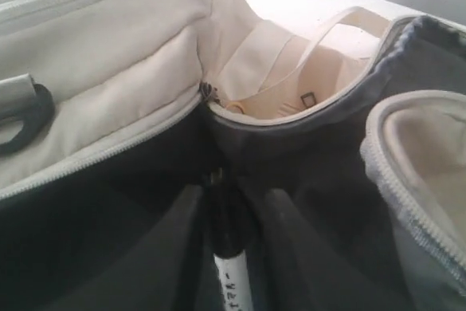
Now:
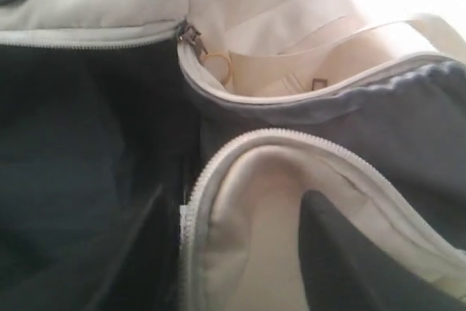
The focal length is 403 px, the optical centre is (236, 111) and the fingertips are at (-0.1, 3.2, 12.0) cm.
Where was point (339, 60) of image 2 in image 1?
[310, 75]
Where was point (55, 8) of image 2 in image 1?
[88, 121]
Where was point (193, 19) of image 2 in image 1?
[205, 79]
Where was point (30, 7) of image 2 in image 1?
[60, 133]
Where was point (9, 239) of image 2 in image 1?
out of view
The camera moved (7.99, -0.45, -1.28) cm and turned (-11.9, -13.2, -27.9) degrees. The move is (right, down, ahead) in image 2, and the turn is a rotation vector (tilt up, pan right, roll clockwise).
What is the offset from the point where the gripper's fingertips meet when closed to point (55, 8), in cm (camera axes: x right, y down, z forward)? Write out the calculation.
In image 1: (88, 121)
Lens distortion: small
Corrected for the turn = (88, 121) rotated by (11.9, 13.2, 27.9) degrees = (213, -7)
Parallax in x = 213 - 55 = 158 px
Pixels from centre = 213 - 236 = -23 px
Depth = (focal length × move right - pixels from centre × move ahead) / parallax = (403 × 7.99 - (-23) × (-1.28)) / 158 = (3219.97 - 29.44) / 158 = 3190.53 / 158 = 20.2 cm
Right of the camera ≈ -8.9 cm
Down from the camera ≈ -5.1 cm
From the fingertips = (right, down, depth) - fingertips = (-8.9, -5.1, 20.2) - (-0.1, 3.2, 12.0) = (-8.8, -8.3, 8.2) cm
Between the fingers? no
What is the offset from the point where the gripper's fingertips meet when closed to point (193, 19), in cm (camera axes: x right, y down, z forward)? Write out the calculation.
In image 1: (205, 79)
Lens distortion: small
Corrected for the turn = (205, 79) rotated by (11.9, 13.2, 27.9) degrees = (336, 6)
Parallax in x = 336 - 193 = 143 px
Pixels from centre = 336 - 236 = 100 px
Depth = (focal length × move right - pixels from centre × move ahead) / parallax = (403 × 7.99 - 100 × (-1.28)) / 143 = (3219.97 - (-128)) / 143 = 3347.97 / 143 = 23.4 cm
Right of the camera = (x - centre x) × depth / focal length = (193 - 236) × 23.4 / 403 = -2.5 cm
Down from the camera = (y - centre y) × depth / focal length = (19 - 111) × 23.4 / 403 = -5.3 cm
From the fingertips = (right, down, depth) - fingertips = (-2.5, -5.3, 23.4) - (-0.1, 3.2, 12.0) = (-2.4, -8.5, 11.4) cm
Between the fingers? no
